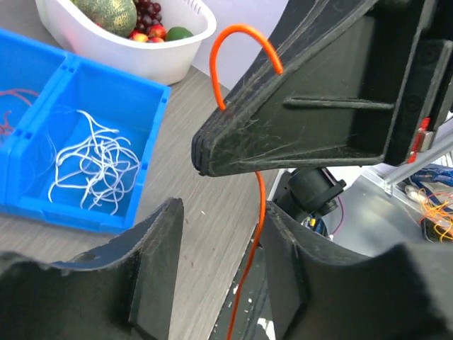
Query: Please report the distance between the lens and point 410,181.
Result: About 766mm from the camera.
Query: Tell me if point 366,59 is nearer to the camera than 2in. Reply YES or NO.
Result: NO.
